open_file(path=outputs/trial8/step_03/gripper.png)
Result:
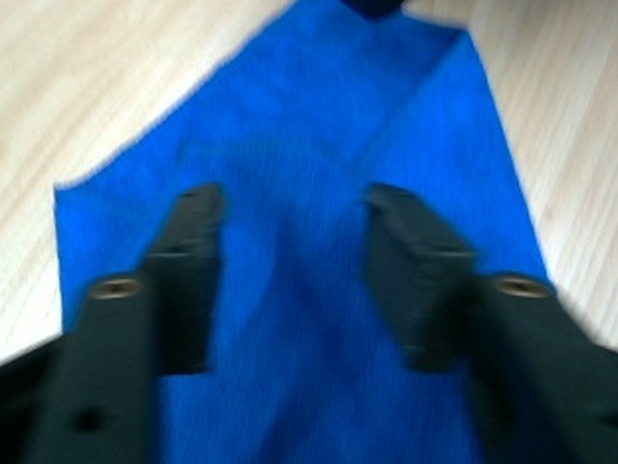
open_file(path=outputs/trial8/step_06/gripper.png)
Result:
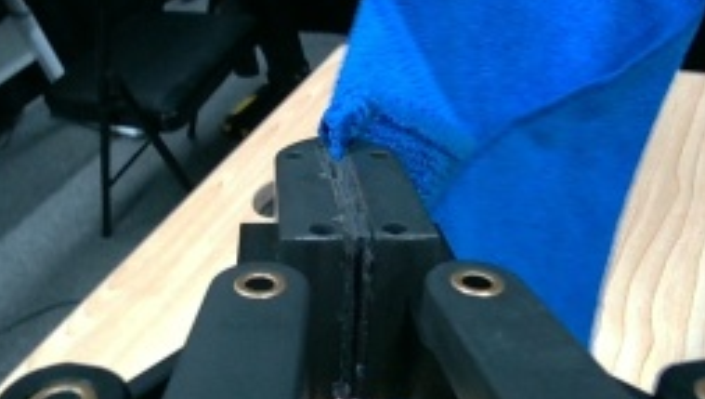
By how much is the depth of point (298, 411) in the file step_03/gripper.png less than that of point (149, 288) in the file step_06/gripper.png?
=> 354 mm.
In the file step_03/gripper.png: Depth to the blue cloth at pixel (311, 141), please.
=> 156 mm.
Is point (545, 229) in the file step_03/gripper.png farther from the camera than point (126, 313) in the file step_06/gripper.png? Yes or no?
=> No.
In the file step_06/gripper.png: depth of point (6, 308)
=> 1430 mm.
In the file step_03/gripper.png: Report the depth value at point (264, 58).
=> 180 mm.
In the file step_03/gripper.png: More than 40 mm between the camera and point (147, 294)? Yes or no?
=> Yes.
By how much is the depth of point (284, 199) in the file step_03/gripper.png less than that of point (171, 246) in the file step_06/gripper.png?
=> 358 mm.
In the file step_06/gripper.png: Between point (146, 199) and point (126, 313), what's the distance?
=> 1264 mm.
